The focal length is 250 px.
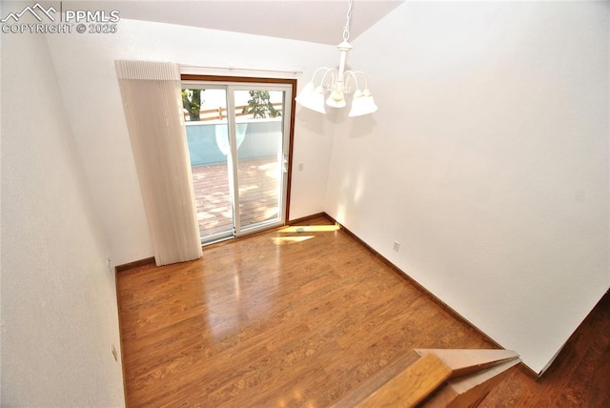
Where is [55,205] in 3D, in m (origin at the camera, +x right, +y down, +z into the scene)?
(-1.21, 0.01, 1.22)

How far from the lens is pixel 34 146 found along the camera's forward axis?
111 cm

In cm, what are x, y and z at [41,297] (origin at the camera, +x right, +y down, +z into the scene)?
(-87, 31, 83)

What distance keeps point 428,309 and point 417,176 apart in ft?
4.61

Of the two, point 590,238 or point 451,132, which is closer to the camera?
point 590,238

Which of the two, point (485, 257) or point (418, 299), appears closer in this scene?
point (485, 257)

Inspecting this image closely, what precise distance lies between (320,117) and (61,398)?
3363mm

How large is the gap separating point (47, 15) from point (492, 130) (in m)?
3.38

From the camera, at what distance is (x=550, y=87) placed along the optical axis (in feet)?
5.62

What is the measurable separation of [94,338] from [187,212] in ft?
5.40

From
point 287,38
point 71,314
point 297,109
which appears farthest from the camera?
point 297,109

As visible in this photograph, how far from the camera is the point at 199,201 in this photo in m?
4.18

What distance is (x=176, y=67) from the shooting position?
224cm

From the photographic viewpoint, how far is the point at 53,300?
92 centimetres

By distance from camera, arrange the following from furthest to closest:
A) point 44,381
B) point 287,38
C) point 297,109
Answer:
point 297,109 > point 287,38 > point 44,381

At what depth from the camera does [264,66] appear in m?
2.73

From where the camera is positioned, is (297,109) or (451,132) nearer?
(451,132)

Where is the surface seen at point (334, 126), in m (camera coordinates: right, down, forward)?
(0.42, -1.13, 3.64)

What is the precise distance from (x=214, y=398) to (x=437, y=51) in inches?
133

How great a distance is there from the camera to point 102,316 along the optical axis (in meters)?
1.62

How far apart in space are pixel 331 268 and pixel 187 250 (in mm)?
1763

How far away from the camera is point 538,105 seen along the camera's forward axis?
1.78m

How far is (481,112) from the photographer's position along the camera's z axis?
2084 mm
